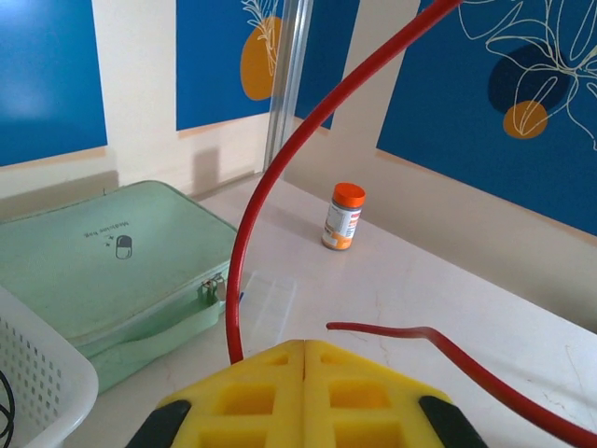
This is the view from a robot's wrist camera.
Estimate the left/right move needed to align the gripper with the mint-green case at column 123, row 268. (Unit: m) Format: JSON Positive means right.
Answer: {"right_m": -0.193}
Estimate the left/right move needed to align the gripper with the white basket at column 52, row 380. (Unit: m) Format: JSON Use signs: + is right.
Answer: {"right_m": -0.197}
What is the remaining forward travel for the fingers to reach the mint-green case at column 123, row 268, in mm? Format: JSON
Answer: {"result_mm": 264}
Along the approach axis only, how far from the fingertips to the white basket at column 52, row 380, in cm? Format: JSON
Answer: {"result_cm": 13.3}
